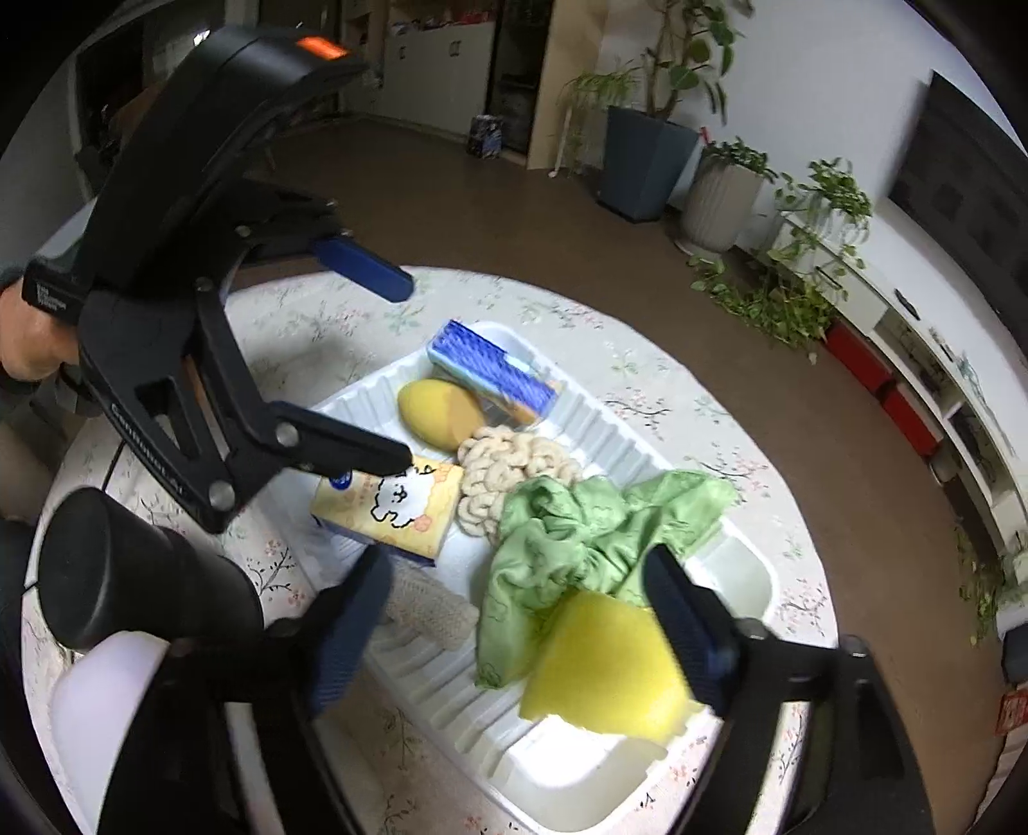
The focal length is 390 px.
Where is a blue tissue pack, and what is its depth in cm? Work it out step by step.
Pixel: (491, 372)
Opposite edges: (435, 335), (549, 412)
Size in pixels = √((549 - 435)² + (412 - 335)²) = 138 px
True size ≈ 7.9 cm
Distance = focal length × true size / size in pixels = 390 × 7.9 / 138 = 22.3 cm
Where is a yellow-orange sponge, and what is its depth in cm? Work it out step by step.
Pixel: (437, 404)
Opposite edges: (413, 435), (461, 387)
Size in pixels = √((461 - 413)² + (435 - 387)²) = 68 px
True size ≈ 4.0 cm
Distance = focal length × true size / size in pixels = 390 × 4.0 / 68 = 22.9 cm
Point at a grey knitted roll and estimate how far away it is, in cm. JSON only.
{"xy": [426, 610], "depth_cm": 17.4}
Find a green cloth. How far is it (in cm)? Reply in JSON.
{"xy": [565, 540], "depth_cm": 16.2}
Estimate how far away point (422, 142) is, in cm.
211.8
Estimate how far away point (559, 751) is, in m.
0.156
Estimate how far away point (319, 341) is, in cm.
29.0
